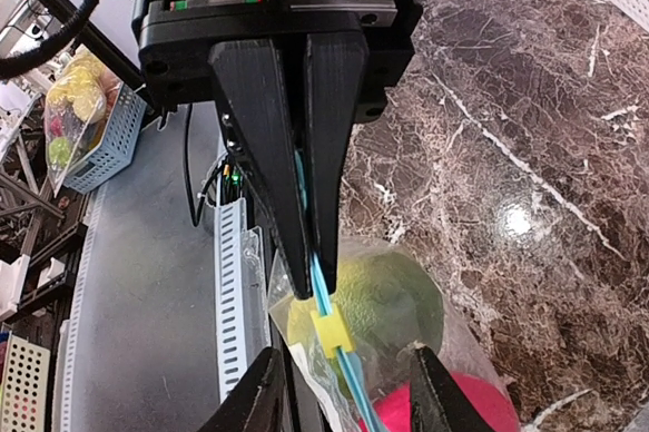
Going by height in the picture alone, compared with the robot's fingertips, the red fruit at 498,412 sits lower.
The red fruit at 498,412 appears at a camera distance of 13 cm.
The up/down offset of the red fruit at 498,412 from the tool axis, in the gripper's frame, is 6 cm down.
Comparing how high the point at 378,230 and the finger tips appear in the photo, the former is higher.
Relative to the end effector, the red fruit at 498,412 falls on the right.
